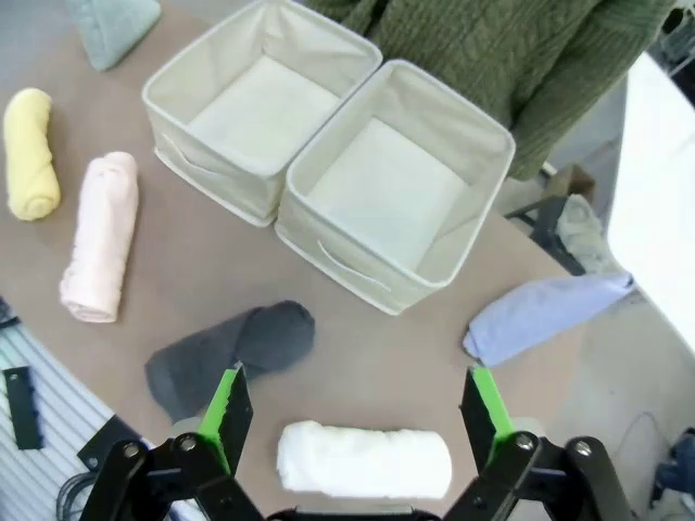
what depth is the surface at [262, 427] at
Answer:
47.3 centimeters
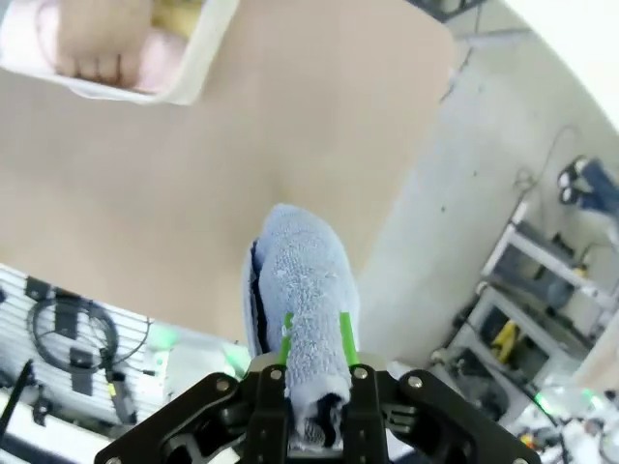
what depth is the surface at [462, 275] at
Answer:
184.0 centimeters
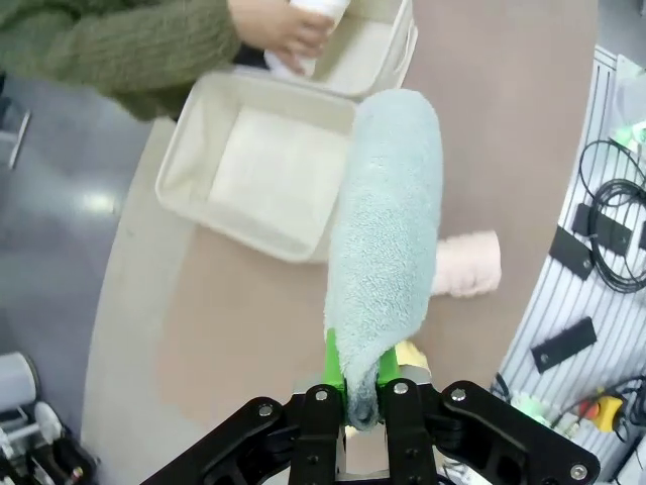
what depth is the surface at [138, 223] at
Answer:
176.8 centimeters
